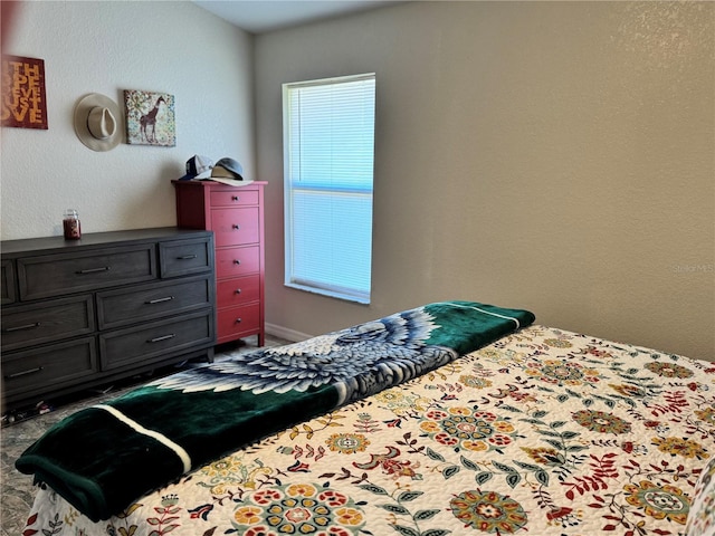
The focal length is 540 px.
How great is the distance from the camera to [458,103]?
2.86m

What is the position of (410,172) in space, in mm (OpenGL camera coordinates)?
(310, 557, -3127)

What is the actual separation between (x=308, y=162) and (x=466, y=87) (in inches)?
52.6

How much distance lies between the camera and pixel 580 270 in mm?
2529

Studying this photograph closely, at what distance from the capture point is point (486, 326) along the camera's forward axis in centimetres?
210

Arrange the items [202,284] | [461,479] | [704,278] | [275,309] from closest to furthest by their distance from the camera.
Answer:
[461,479] → [704,278] → [202,284] → [275,309]

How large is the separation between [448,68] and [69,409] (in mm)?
2671

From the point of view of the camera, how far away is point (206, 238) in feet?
10.7

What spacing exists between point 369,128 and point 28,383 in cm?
232

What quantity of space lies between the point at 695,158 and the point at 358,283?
6.74ft

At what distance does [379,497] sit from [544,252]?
1.88 metres

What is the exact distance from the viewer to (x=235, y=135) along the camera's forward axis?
3871mm

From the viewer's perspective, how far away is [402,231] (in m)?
3.22

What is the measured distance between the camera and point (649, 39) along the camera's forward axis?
2.22 m

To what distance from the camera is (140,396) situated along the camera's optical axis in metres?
1.37

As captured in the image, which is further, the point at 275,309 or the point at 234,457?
the point at 275,309

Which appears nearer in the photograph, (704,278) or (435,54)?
(704,278)

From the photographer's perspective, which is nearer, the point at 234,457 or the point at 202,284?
the point at 234,457

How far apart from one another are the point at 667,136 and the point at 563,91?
1.65 feet

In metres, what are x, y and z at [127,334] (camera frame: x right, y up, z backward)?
(-1.25, -0.36, -2.91)

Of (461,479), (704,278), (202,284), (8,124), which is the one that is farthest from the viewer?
(202,284)

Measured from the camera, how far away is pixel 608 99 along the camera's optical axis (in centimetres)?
235

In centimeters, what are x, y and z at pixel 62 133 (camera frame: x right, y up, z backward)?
(-165, 75, -299)
